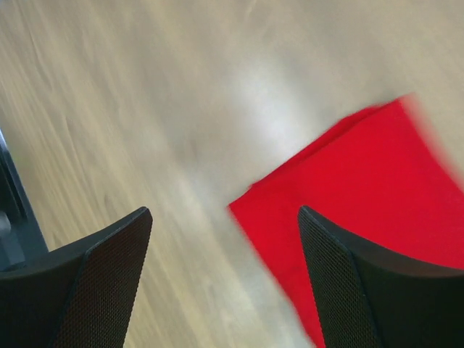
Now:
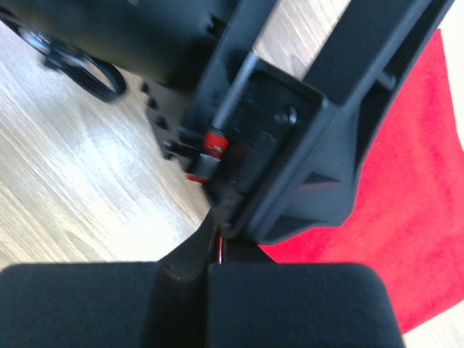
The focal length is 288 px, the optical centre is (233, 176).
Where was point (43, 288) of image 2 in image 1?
on the gripper
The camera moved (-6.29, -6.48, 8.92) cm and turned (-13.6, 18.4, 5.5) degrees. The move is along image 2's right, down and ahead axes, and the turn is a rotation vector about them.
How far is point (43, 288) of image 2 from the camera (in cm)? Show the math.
Match in image 1: it moves with the camera, so can't triangulate
Estimated depth: about 3.3 cm
